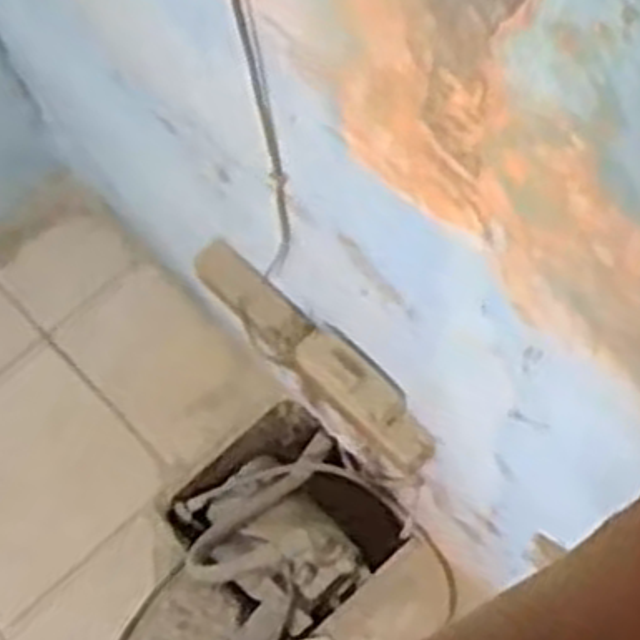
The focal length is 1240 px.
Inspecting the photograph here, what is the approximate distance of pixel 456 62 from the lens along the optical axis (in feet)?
2.318

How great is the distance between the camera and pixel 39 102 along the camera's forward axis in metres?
1.789

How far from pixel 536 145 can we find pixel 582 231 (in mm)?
72

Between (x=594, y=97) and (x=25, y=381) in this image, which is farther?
(x=25, y=381)

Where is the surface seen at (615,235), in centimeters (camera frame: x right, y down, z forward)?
(16.6, -4.8, 68.7)

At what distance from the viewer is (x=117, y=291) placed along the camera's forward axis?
1.905m

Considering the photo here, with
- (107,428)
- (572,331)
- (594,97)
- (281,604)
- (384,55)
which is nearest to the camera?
(594,97)

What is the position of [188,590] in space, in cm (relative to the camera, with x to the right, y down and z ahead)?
(-17.7, 36.7, 170.1)

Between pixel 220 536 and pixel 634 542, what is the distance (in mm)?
1260

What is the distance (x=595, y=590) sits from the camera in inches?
18.28

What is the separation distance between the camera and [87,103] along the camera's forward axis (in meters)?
1.813

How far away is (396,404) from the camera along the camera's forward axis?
1.278 m

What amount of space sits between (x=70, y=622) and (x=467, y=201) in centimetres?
105.8

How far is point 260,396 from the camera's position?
1.898 m

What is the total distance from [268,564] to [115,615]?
22.3 centimetres

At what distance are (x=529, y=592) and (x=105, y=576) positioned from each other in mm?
1292

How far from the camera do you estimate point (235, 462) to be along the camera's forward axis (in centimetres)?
174.2

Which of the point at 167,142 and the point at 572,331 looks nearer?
the point at 572,331

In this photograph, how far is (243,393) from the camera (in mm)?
1900

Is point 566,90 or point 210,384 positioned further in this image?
point 210,384

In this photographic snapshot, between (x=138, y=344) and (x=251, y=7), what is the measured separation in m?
1.040

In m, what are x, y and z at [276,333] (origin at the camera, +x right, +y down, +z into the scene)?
(-0.047, 0.015, 1.381)

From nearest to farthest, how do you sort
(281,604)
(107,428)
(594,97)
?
1. (594,97)
2. (281,604)
3. (107,428)
